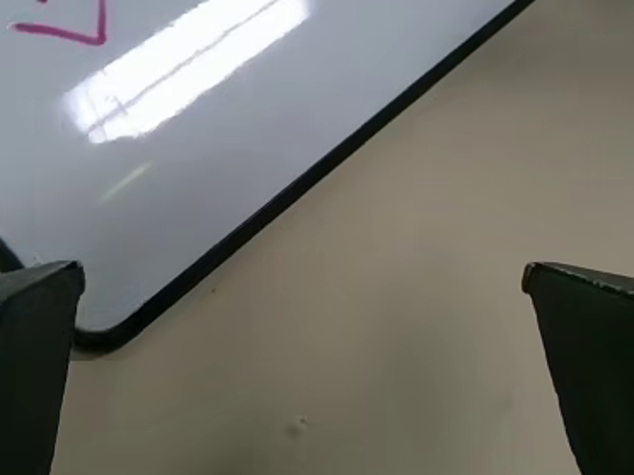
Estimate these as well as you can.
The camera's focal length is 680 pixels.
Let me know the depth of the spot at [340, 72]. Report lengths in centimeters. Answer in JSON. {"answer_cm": 19.8}
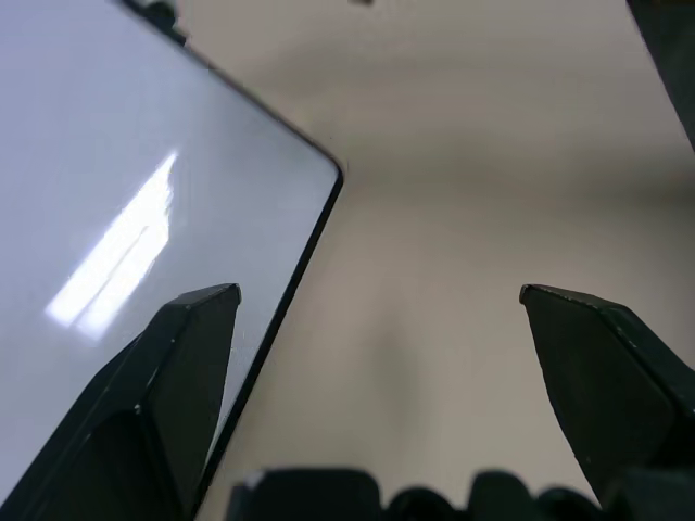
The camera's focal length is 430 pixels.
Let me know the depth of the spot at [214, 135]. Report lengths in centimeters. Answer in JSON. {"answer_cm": 20.1}
